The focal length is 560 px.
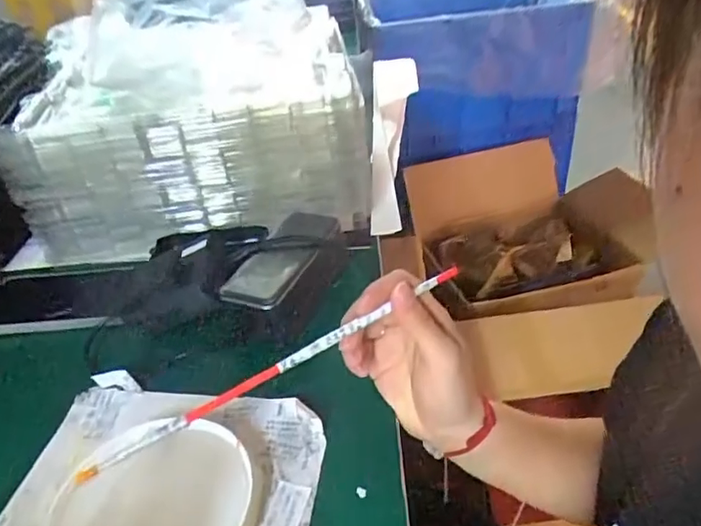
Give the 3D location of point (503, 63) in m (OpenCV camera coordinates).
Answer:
(0.365, -0.475, 1.318)

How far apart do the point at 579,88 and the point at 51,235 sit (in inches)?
53.14

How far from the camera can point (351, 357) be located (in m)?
0.35

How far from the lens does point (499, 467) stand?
0.40m

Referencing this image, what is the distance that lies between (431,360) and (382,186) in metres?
0.36

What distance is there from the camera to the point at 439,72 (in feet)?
4.06

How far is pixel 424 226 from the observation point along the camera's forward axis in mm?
1540

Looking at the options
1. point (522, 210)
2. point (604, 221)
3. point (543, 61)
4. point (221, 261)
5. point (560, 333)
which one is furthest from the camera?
point (522, 210)

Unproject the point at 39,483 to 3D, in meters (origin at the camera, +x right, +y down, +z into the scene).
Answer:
(-0.211, 0.149, 0.378)

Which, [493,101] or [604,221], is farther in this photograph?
[493,101]

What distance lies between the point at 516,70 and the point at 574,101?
0.724ft

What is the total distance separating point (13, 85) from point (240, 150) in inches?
10.34

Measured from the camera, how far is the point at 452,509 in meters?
0.63

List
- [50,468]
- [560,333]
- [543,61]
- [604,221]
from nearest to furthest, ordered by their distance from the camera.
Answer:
1. [50,468]
2. [560,333]
3. [604,221]
4. [543,61]

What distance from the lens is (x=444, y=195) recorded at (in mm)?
1515

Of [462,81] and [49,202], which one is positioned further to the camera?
[462,81]

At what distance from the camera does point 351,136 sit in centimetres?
53.3

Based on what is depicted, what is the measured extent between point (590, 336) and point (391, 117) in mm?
611

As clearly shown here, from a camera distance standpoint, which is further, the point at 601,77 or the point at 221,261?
the point at 601,77

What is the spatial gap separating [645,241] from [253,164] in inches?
39.46

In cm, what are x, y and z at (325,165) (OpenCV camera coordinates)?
(-2.5, -9.5, 54.2)

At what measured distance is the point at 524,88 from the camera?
1398 mm

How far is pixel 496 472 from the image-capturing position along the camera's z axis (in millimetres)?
400
